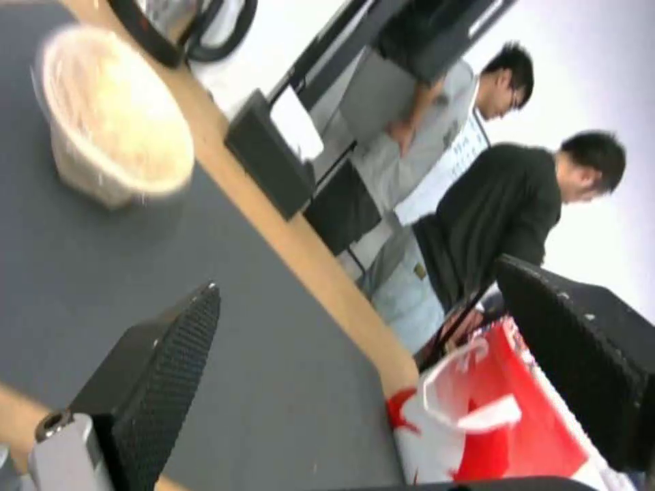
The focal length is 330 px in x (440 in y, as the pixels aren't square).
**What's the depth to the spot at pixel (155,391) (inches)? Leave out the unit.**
3.1

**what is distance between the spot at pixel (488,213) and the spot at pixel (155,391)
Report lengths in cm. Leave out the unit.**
137.9

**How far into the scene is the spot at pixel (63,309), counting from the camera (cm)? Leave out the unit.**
26.1

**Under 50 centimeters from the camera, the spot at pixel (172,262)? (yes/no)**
yes

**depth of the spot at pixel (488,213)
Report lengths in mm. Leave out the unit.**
1280

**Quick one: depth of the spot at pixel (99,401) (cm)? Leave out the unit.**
7.0

